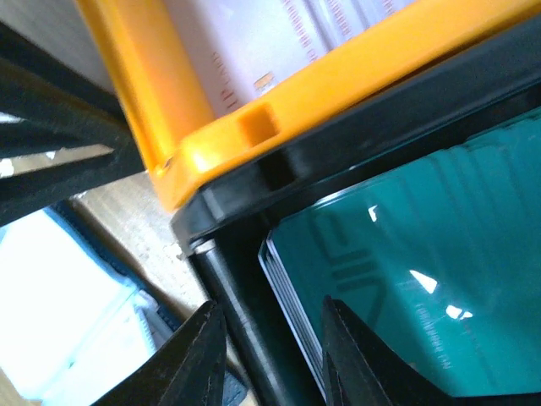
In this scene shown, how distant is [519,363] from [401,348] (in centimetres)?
3.7

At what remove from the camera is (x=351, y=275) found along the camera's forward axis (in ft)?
0.386

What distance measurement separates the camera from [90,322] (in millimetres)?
164

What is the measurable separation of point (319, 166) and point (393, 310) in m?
0.078

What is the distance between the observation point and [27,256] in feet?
0.563

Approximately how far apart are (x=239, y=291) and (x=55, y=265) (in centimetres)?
11.5

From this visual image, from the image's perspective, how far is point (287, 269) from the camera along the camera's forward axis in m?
0.121

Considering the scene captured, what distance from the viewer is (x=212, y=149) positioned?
0.068 meters

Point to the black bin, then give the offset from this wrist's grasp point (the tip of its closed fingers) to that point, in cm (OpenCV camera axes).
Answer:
[339,161], offset (1.2, -4.1, -3.5)

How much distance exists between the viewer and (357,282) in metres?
0.117

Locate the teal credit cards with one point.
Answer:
[423, 288]

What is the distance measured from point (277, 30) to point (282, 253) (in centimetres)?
8.3

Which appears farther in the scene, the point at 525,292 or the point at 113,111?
the point at 113,111

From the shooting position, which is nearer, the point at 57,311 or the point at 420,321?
the point at 420,321

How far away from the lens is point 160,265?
166 mm

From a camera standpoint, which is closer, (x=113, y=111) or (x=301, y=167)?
(x=301, y=167)

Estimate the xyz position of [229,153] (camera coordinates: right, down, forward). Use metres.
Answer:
(-0.009, -0.010, 0.067)

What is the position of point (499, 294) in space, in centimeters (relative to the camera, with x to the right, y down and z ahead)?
(7.5, 3.0, 10.7)

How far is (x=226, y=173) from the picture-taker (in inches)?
2.66
